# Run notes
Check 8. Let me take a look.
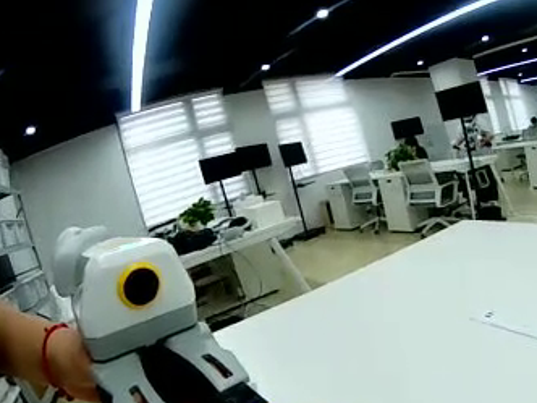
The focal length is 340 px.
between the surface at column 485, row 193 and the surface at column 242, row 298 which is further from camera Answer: The more distant is the surface at column 485, row 193.
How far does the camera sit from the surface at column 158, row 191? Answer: The surface at column 158, row 191 sits about 4.64 meters away.
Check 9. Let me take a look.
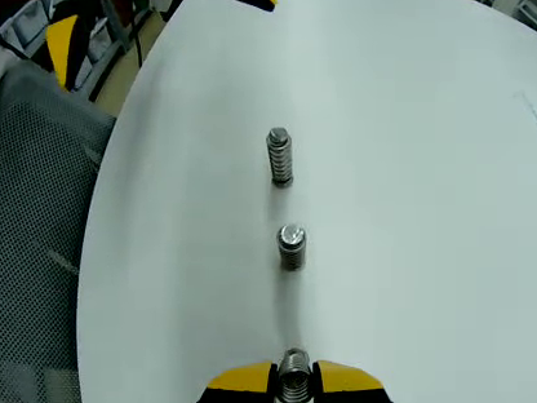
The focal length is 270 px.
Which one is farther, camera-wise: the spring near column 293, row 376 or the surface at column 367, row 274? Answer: The surface at column 367, row 274 is further away.
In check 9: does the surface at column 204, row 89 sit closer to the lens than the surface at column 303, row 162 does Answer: Nope.
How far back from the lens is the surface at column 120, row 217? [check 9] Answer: Its depth is about 0.22 meters.
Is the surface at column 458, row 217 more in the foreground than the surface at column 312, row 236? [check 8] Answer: Yep.
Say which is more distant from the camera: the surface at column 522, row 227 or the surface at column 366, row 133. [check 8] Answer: Probably the surface at column 366, row 133.
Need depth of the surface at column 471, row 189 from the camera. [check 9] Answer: Somewhere near 0.20 meters.
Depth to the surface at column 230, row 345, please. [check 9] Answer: 0.17 meters from the camera.
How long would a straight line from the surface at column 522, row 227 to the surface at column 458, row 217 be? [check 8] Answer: 3.02 meters
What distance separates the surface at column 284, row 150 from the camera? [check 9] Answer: Close to 0.17 meters.
